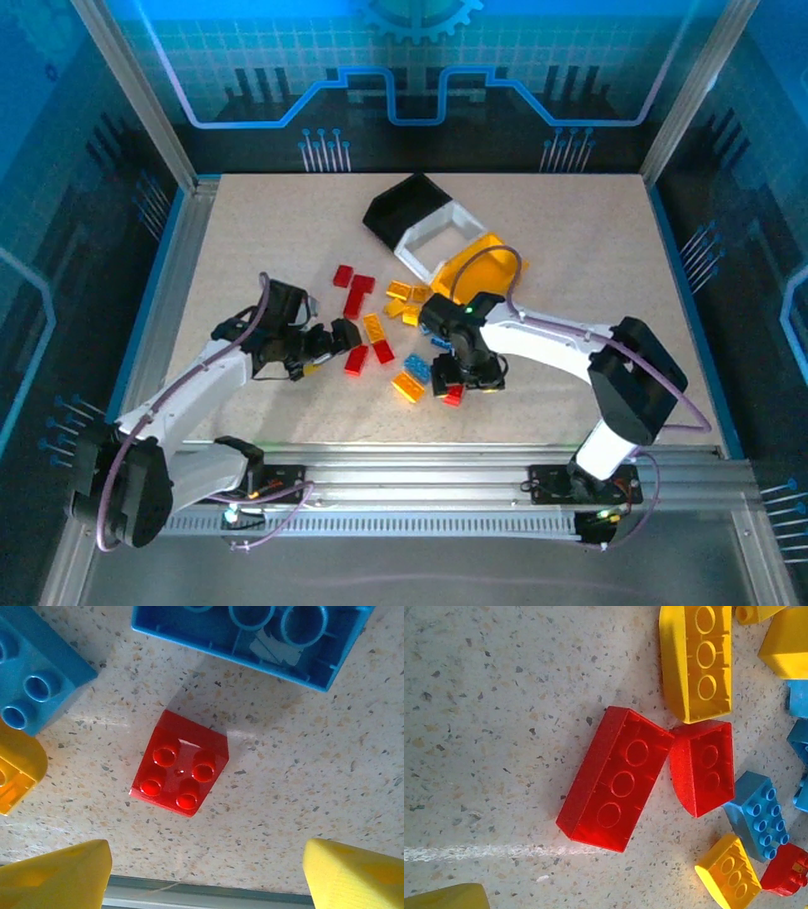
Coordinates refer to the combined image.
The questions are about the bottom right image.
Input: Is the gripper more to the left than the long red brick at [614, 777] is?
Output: No.
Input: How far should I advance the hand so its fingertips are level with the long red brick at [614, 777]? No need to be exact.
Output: About 7 centimetres along the axis.
